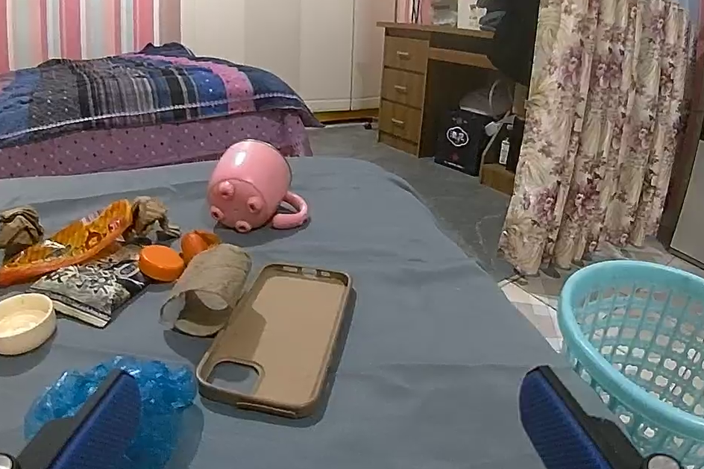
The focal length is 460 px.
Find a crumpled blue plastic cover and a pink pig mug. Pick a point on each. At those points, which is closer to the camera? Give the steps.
Crumpled blue plastic cover: pixel (161, 427), depth ~ 19.4 cm
Pink pig mug: pixel (252, 186), depth ~ 42.2 cm
Comparison: 19.4 < 42.2
Closer: crumpled blue plastic cover
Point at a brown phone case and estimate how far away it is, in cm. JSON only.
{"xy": [278, 339], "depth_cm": 30.2}
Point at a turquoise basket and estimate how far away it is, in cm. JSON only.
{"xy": [681, 365], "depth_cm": 37.9}
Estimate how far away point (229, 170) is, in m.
0.430
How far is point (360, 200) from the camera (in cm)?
51.6
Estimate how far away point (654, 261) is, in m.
1.481
